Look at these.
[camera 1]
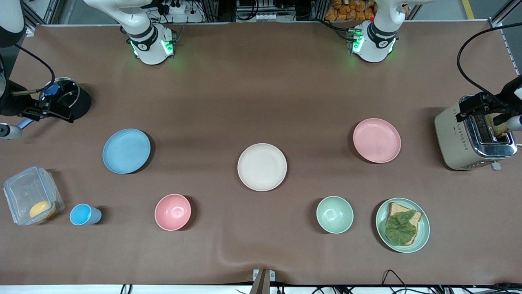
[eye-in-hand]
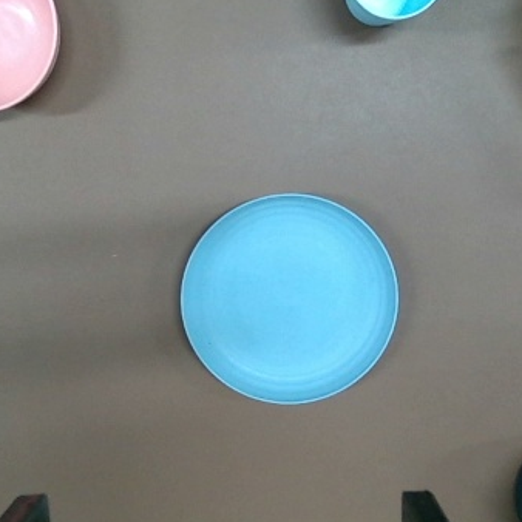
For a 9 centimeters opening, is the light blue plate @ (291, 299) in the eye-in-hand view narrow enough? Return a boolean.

false

